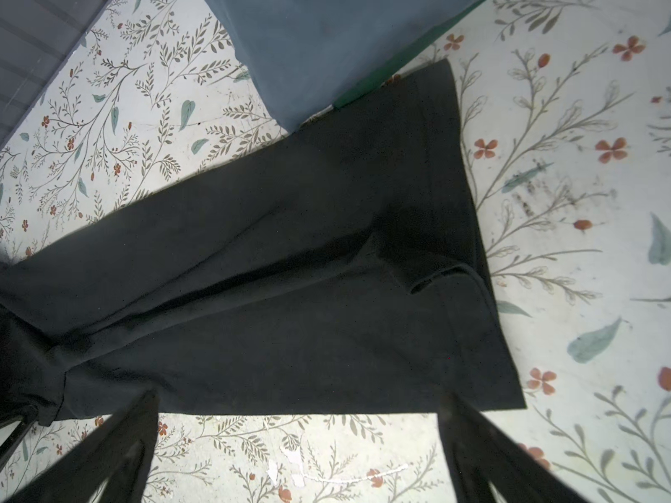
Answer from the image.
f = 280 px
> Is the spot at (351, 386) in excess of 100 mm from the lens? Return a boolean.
True
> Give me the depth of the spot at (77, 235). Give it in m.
It's roughly 0.311 m from the lens.
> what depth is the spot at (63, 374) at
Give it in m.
Roughly 0.290 m from the viewpoint.
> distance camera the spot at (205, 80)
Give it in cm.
Close to 27.1 cm.
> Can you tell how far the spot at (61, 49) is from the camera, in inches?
Close to 14.2 in.
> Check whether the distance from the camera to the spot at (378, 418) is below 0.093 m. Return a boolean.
False
